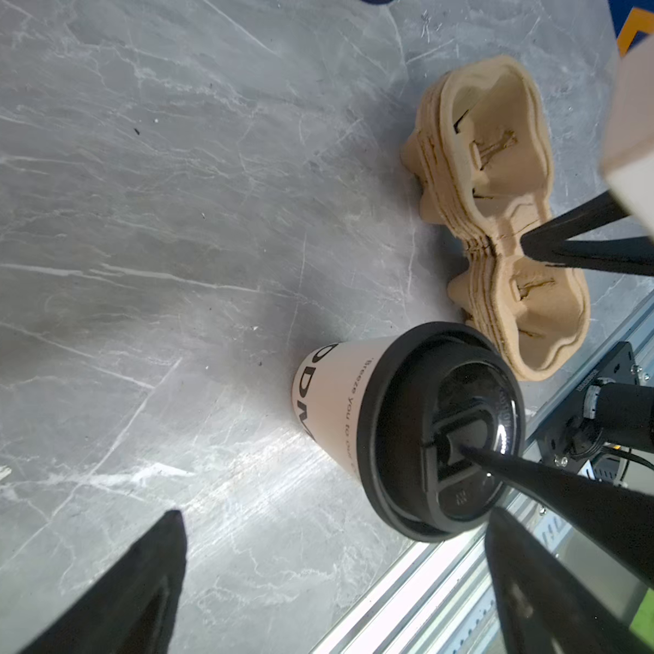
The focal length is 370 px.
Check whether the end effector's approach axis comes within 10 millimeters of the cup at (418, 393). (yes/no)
no
